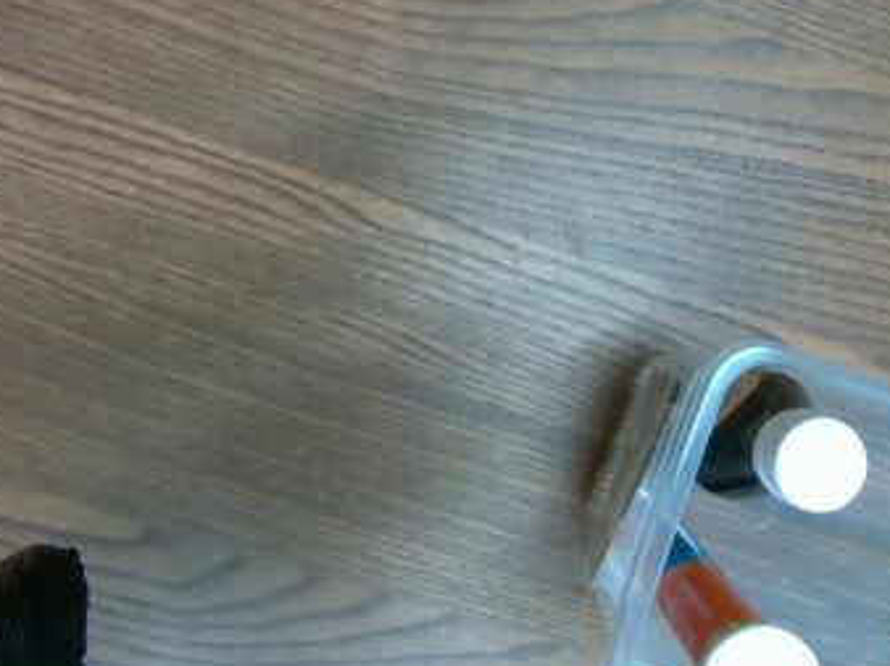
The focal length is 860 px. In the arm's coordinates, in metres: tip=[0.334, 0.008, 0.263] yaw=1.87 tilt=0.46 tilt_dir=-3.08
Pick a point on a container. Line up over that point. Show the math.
Container: pixel (822, 567)
Where the gripper would land: (415, 368)
Gap right in the image ≈ 0.184 m
Gap up in the image ≈ -0.090 m
Image right, in the arm's axes = (cos(yaw), sin(yaw)) = (cos(1.87), sin(1.87)) = (-0.295, 0.956)
Image up, in the arm's axes = (-sin(yaw), cos(yaw)) = (-0.956, -0.295)
Move = gap right × image right + gap up × image up = 0.184 × (-0.295, 0.956) + (-0.090) × (-0.956, -0.295) = (0.032, 0.202) m
New position = tip + move = (0.334, 0.008) + (0.032, 0.202) = (0.366, 0.210) m
Length of the move = √(0.032² + 0.202²) = 0.205 m
Lined up before moving (within 0.02 m)? 0.205 ≥ 0.02, so no
